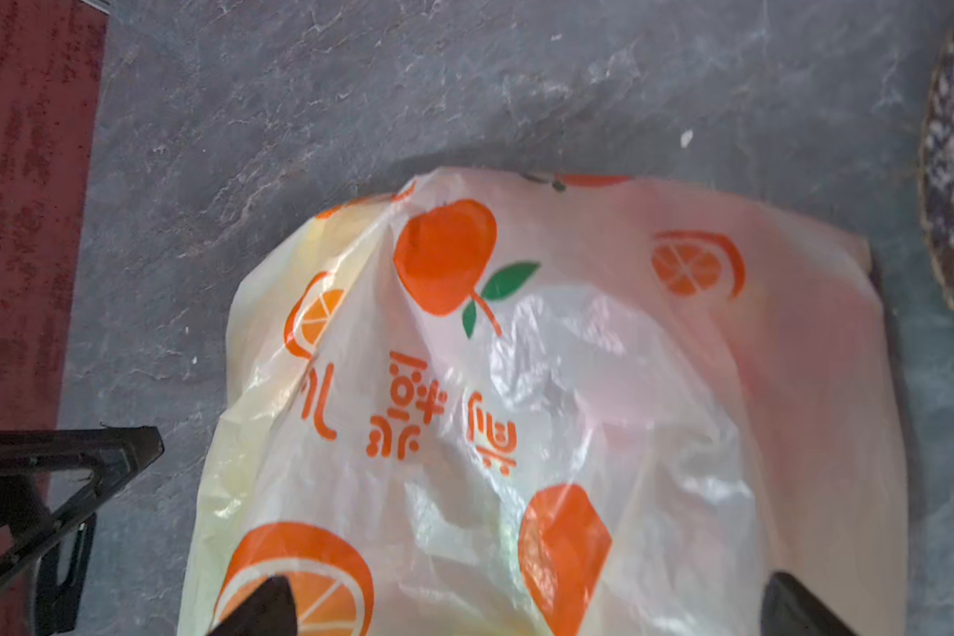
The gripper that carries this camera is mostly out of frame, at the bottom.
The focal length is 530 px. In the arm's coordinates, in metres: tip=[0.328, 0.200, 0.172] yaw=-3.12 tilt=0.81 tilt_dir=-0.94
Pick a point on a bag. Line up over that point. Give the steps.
Bag: at (557, 415)
Going straight down, the gripper lands at: (622, 550)
Offset right in the picture ≈ -0.027 m
Offset up in the picture ≈ 0.032 m
Picture right, in the arm's axes = (cos(yaw), sin(yaw)) = (cos(-3.12), sin(-3.12)) = (-1.000, -0.022)
Picture up, in the arm's axes = (-sin(yaw), cos(yaw)) = (0.022, -1.000)
Move = offset right × picture right + offset up × picture up = -0.027 × (-1.000, -0.022) + 0.032 × (0.022, -1.000) = (0.028, -0.031) m
New position = tip + move = (0.328, 0.200) + (0.028, -0.031) = (0.356, 0.169) m
Length of the move = √(0.028² + (-0.031)²) = 0.042 m
Already lined up (within 0.02 m)? 0.042 ≥ 0.02, so no
